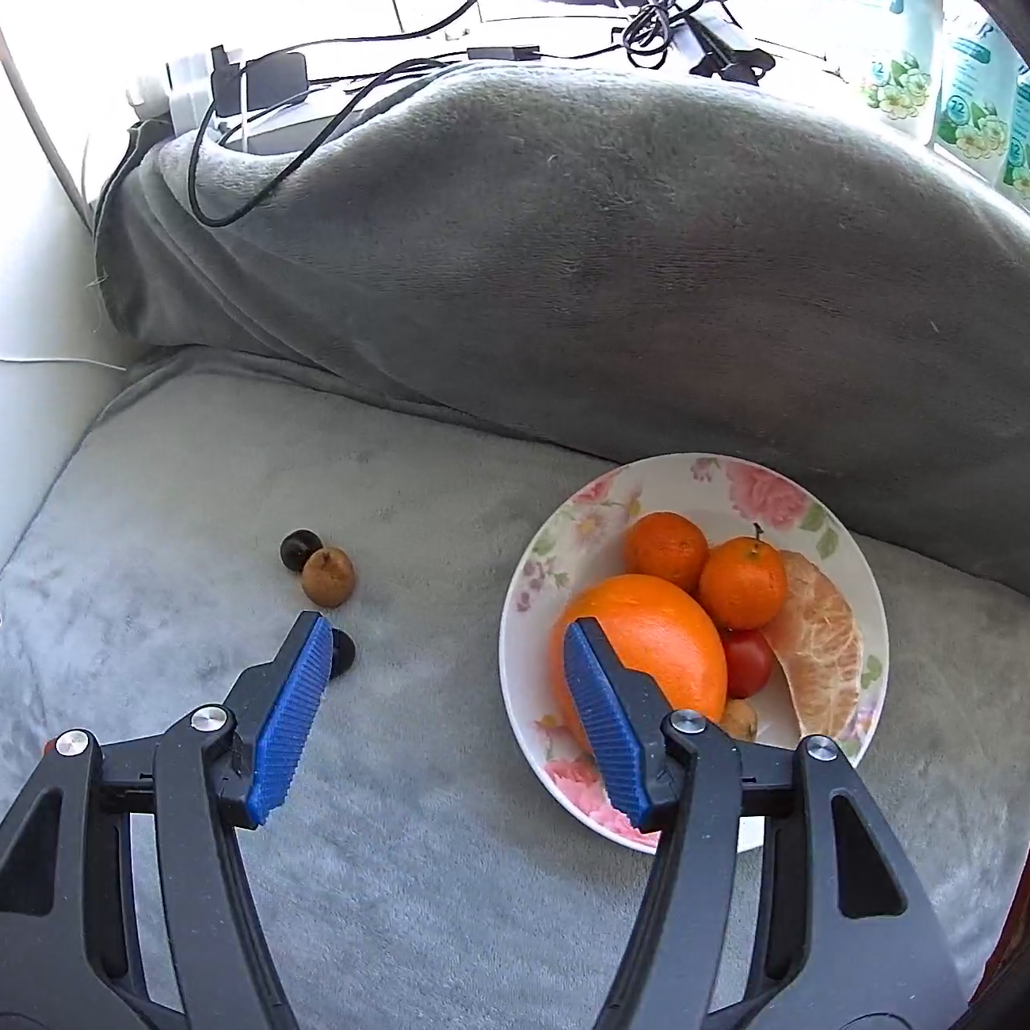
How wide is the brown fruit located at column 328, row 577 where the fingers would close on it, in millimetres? 28
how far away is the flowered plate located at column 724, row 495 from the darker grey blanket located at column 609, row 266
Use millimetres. 122
